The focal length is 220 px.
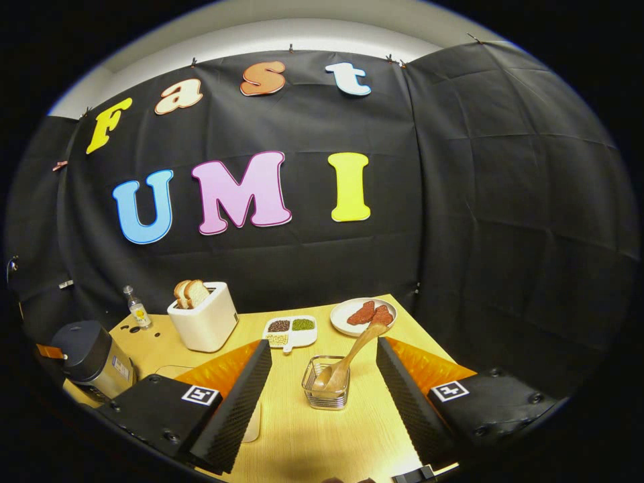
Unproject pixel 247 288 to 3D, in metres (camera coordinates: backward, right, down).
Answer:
(-0.773, -0.288, 0.203)

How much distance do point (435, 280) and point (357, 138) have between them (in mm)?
808

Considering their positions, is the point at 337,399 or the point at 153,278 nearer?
the point at 337,399

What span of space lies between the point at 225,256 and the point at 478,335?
1.114 meters

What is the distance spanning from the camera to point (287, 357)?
45.2 cm

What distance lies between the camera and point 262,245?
2.514ft

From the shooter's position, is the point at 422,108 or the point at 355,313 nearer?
the point at 355,313

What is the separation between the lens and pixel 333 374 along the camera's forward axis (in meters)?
0.287

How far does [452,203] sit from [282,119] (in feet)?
2.641

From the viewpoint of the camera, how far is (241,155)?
688 mm

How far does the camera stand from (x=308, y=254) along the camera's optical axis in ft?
2.685

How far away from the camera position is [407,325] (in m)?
0.531

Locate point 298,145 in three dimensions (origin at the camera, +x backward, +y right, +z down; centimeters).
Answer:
(-73.9, -9.0, -41.4)

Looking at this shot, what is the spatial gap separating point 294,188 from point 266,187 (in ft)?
0.334

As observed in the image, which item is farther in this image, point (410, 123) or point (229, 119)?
point (410, 123)

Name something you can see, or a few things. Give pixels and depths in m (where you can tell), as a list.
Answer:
- wooden table (320, 443)
- small bottle (137, 312)
- white toaster (202, 322): 0.445 m
- cooker (88, 359)
- clear chopstick holder (324, 396)
- wooden spoon (350, 355): 0.302 m

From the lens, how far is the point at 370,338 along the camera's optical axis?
0.989 ft

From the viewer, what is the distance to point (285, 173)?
0.745 metres
